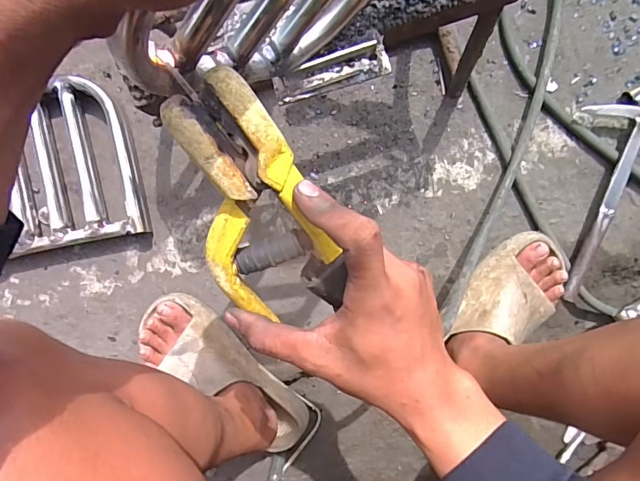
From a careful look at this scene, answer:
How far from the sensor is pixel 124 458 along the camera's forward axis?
0.736 ft

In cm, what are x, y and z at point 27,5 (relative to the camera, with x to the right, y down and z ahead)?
(-7.6, -6.1, 11.1)

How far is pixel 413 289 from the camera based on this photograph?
257 mm

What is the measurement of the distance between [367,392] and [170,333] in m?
0.438

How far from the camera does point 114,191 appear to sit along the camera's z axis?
2.144ft

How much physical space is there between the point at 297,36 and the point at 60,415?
30.1 cm

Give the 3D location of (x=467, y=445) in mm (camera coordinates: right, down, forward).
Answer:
(87, 120, 251)

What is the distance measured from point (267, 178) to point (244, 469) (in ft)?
2.150

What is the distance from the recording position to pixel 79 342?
0.665m

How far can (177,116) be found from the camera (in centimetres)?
19.7

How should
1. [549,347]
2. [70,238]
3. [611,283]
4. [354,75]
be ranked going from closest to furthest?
[354,75]
[549,347]
[70,238]
[611,283]

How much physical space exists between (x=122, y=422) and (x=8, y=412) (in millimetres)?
66

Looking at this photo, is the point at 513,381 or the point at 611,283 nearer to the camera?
the point at 513,381

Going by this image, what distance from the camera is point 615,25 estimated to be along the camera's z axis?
2.062 feet

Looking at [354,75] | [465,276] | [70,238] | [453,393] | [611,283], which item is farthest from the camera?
[611,283]

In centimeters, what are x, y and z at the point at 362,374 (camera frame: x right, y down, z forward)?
(2.6, 8.2, 26.1)

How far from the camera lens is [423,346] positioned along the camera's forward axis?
0.869 feet

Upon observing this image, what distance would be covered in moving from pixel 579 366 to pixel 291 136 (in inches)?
18.13

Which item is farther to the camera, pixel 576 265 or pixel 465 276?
pixel 576 265

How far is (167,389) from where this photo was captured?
32.8 centimetres

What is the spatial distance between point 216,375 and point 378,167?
1.228 feet

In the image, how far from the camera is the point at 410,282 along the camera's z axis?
258 mm

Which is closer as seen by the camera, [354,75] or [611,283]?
[354,75]
